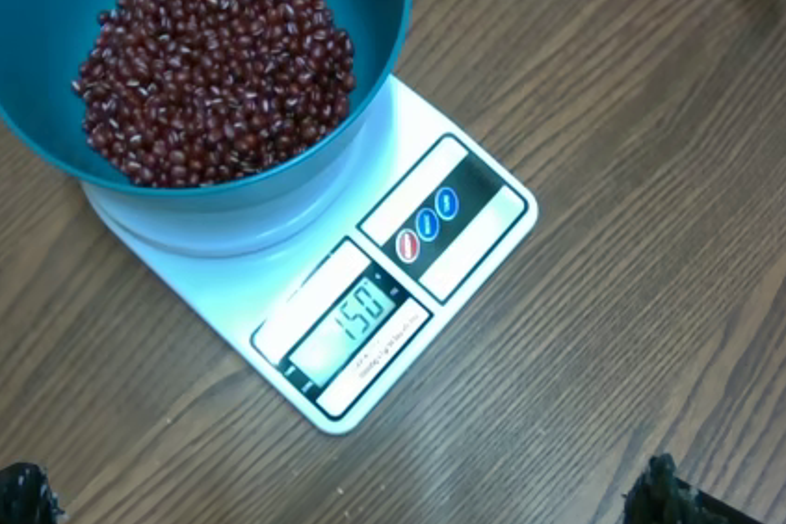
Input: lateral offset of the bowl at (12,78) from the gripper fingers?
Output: Approximately 0.136 meters to the left.
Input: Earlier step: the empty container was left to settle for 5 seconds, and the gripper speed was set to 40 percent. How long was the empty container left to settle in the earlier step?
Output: 5 seconds
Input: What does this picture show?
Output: A blue bowl of dark red beans rests on a white digital scale on a brown wood-grain surface, with dark gripper tips at the bottom edge.
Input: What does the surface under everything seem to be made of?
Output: It seems to be made of wood, or something with a wood-grain finish.
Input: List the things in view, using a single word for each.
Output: Bowl, beans, scale, table, gripper
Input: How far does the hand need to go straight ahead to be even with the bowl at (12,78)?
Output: 0.183 meters along the approach axis.
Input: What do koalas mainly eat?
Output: Eucalyptus leaves
